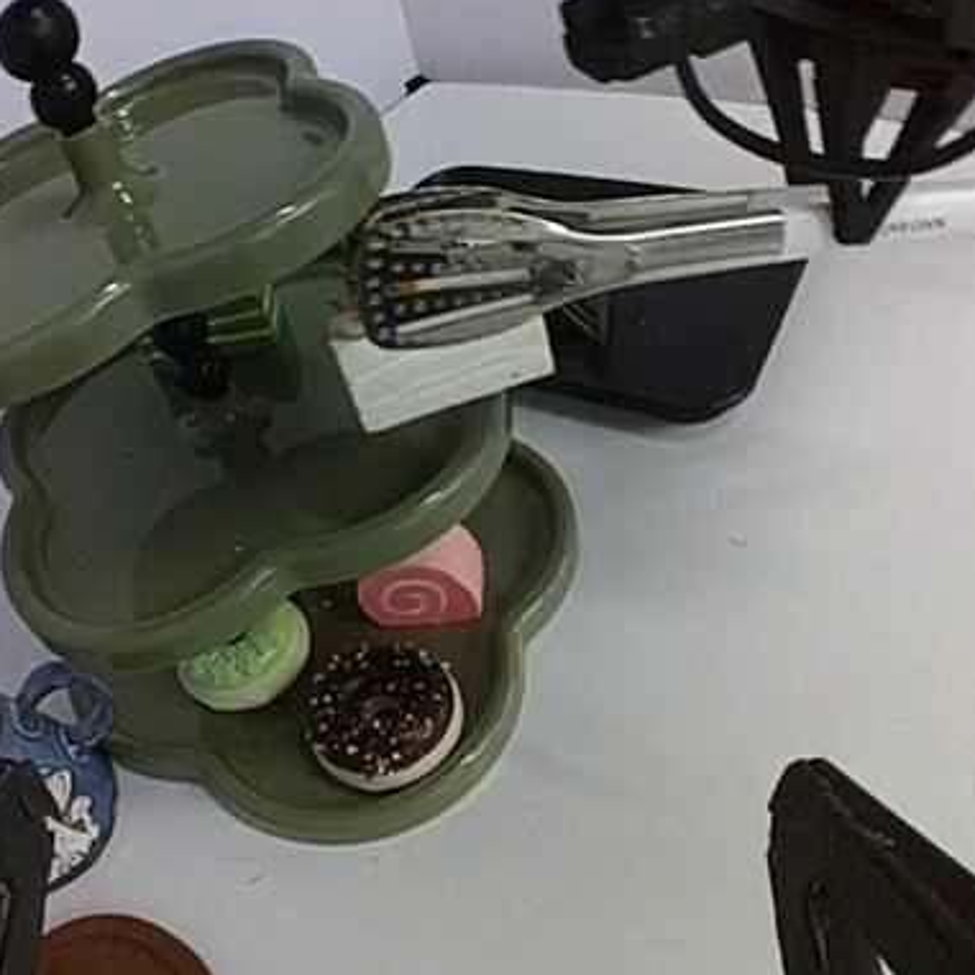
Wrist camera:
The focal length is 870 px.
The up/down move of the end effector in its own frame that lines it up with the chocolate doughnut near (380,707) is 192 mm down.
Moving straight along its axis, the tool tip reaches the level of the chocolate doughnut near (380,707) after 195 mm.
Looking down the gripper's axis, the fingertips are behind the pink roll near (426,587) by 255 mm.
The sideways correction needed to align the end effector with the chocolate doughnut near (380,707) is 16 mm left.
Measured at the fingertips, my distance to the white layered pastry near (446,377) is 200 mm.
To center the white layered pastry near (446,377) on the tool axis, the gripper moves 9 mm right and 36 mm down.
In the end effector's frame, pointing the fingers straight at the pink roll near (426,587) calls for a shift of 4 mm right and 173 mm down.
